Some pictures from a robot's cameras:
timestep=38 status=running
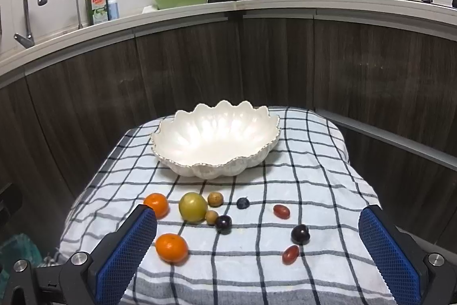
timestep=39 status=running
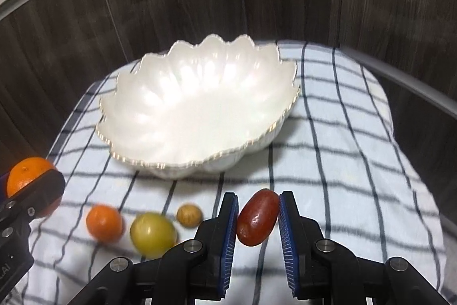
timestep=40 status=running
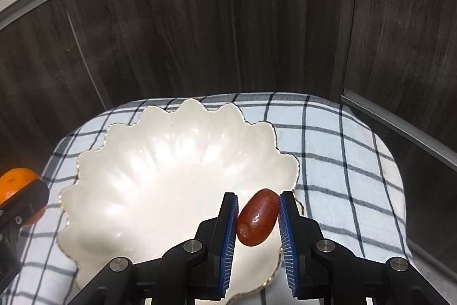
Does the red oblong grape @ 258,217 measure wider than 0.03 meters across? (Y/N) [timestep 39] N
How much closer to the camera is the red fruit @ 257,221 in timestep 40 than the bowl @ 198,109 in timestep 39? 0.267 meters
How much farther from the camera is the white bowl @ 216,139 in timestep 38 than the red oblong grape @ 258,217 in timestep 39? 0.497 meters
